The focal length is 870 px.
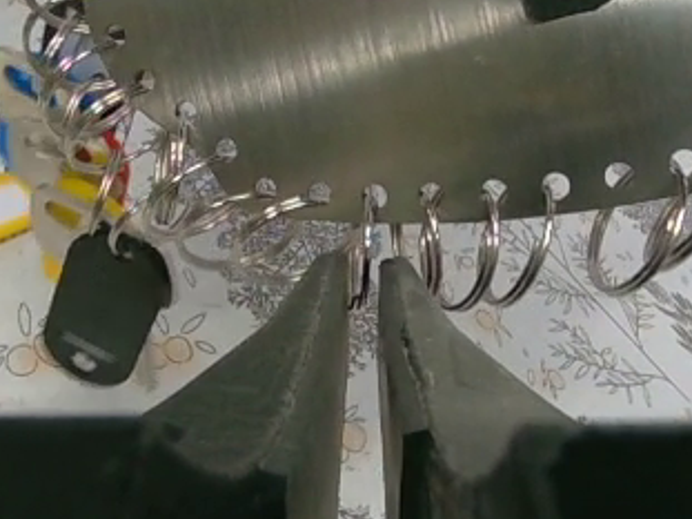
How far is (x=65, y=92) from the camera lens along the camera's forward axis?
0.540ft

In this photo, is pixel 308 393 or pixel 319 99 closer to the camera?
pixel 308 393

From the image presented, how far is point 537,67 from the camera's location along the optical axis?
0.132 meters

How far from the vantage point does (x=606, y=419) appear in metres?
0.327

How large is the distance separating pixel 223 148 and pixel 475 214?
4.6 cm

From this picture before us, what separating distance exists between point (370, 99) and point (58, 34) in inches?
2.40

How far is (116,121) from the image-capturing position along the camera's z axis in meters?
0.166

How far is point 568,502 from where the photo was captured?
0.109 ft

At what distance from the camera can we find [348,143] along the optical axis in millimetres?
146

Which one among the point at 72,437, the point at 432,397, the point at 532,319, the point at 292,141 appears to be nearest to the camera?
the point at 72,437

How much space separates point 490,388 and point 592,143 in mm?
58

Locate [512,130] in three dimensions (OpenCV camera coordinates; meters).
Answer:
(0.026, -0.021, 0.136)

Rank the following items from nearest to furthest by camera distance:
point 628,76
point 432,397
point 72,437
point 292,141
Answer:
point 72,437, point 432,397, point 628,76, point 292,141

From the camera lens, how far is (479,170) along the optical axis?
14.0 cm

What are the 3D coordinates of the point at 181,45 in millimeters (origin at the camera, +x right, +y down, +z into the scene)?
(-29, -37, 150)

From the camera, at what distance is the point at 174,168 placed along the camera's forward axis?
160mm

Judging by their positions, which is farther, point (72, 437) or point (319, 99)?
point (319, 99)

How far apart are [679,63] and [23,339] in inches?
7.91

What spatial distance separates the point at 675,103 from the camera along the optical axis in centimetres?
12.7

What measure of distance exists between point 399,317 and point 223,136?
58mm

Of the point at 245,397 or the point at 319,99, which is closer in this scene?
the point at 245,397

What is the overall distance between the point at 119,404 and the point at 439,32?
0.541ft

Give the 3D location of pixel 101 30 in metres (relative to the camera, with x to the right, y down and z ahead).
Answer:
(-0.044, -0.041, 0.153)
